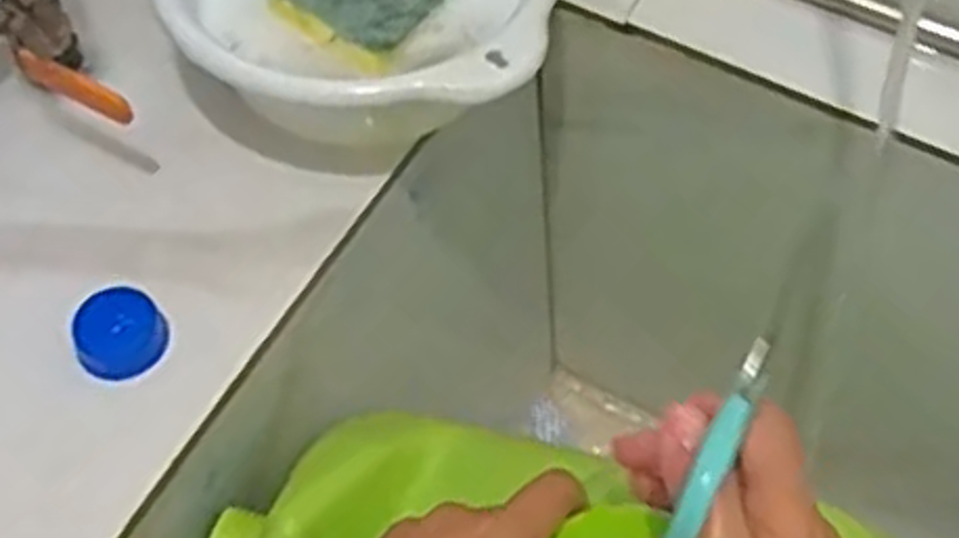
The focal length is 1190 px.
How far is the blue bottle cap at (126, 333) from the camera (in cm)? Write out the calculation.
Opposite edges: (70, 333), (170, 333)
Physical span ≈ 4.6 cm
Span in pixels = 170 - 70 = 100 px
Depth = focal length * physical span / span in pixels = 1190 * 4.6 / 100 = 54.7 cm
